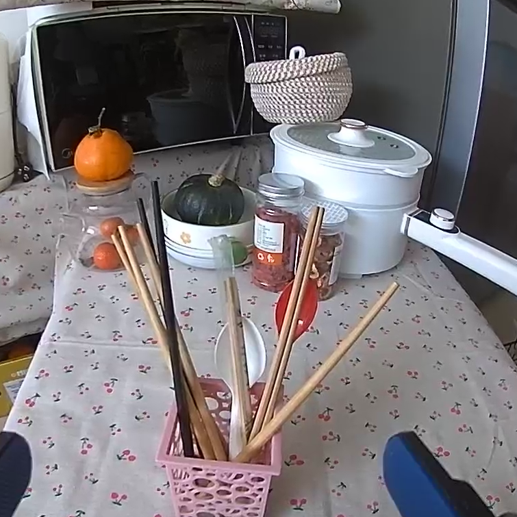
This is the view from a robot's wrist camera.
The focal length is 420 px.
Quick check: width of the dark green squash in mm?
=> Around 100 mm, I'd say.
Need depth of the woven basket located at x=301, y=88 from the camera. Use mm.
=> Estimated at 531 mm.
